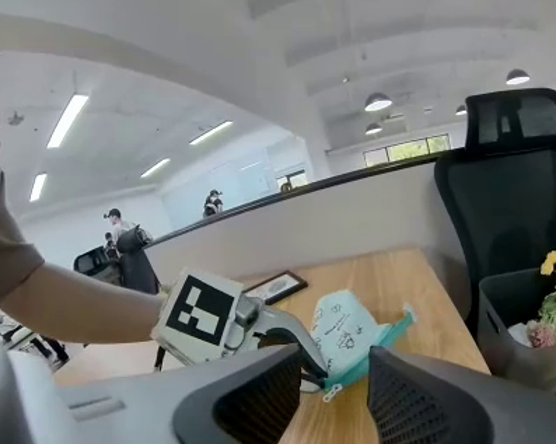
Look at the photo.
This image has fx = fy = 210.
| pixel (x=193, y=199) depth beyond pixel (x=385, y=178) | 5.984 m |
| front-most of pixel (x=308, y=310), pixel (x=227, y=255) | pixel (x=308, y=310) |
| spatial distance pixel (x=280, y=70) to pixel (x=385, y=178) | 4.144 m |
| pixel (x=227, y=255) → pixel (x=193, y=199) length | 6.210 m |
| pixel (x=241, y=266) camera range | 0.861 m |
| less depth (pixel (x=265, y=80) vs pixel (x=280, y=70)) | pixel (x=265, y=80) |
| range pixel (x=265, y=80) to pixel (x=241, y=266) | 3.087 m |
